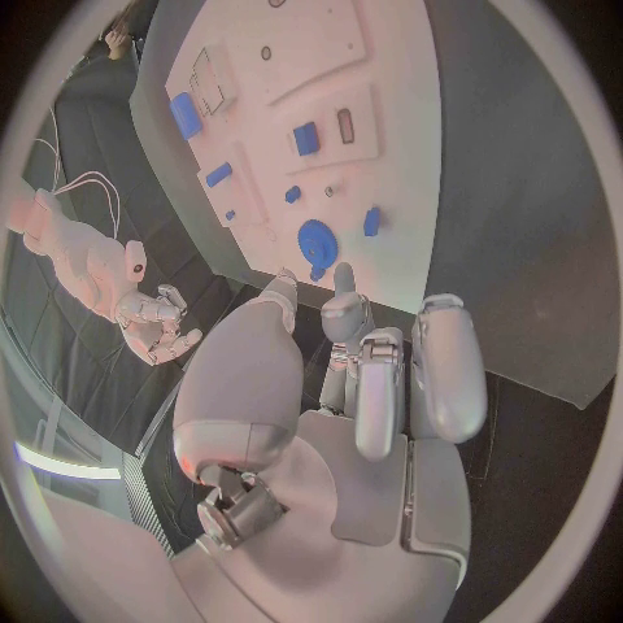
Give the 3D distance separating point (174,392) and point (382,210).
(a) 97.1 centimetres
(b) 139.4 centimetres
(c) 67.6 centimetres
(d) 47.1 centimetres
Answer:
(b) 139.4 centimetres
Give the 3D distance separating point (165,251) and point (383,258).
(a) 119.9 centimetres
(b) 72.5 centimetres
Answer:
(a) 119.9 centimetres
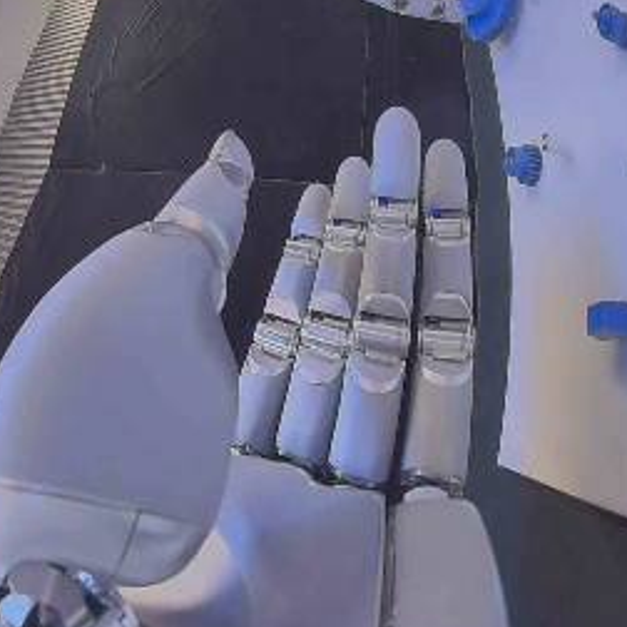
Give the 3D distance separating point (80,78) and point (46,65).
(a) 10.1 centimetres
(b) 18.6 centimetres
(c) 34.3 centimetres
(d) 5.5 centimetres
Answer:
(c) 34.3 centimetres
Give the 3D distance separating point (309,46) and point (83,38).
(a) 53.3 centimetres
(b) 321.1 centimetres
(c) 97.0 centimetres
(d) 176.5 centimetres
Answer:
(c) 97.0 centimetres
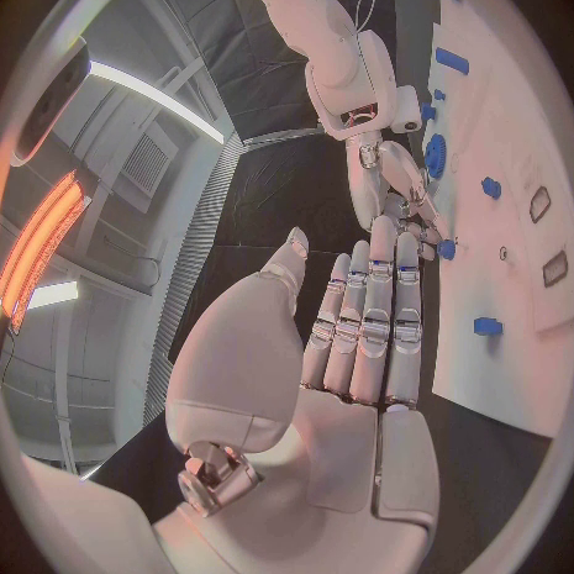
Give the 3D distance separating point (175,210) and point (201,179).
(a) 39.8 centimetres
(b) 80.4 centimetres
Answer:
(a) 39.8 centimetres
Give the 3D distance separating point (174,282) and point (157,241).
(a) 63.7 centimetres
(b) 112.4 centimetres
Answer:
(a) 63.7 centimetres
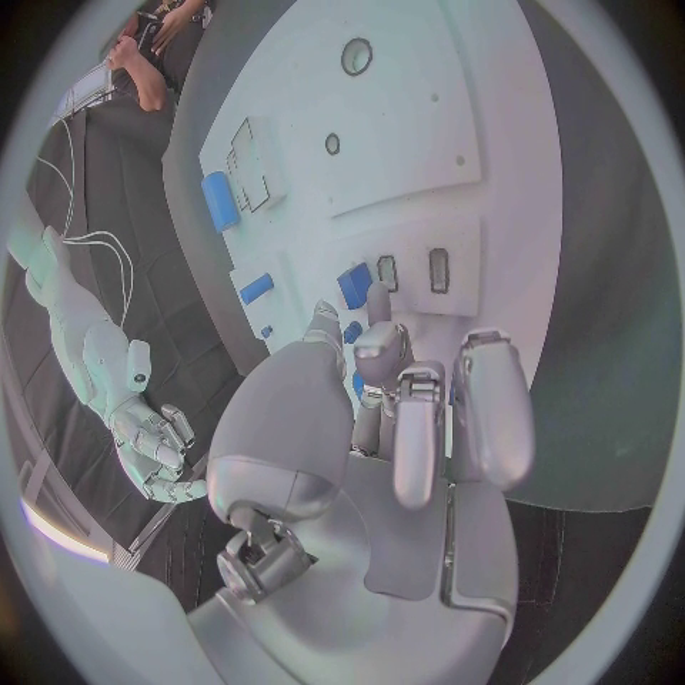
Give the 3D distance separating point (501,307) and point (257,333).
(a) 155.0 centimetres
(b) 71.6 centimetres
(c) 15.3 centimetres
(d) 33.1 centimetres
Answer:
(d) 33.1 centimetres
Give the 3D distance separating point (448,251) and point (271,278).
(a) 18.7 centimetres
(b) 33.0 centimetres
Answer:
(a) 18.7 centimetres
